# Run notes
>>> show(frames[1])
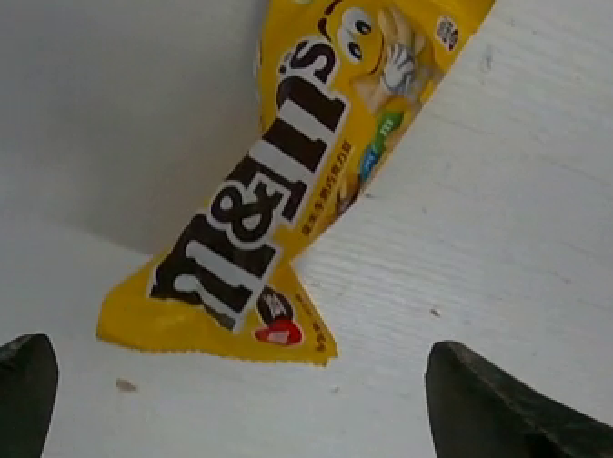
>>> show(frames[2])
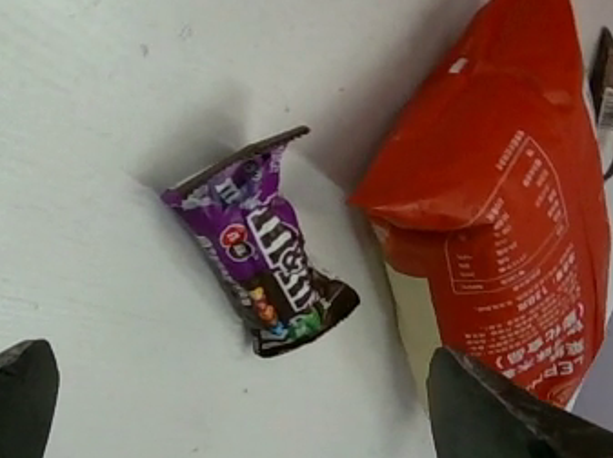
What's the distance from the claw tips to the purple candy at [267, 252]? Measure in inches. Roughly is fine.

Approximately 6 inches

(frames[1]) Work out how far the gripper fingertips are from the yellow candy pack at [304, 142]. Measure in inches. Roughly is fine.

Approximately 2 inches

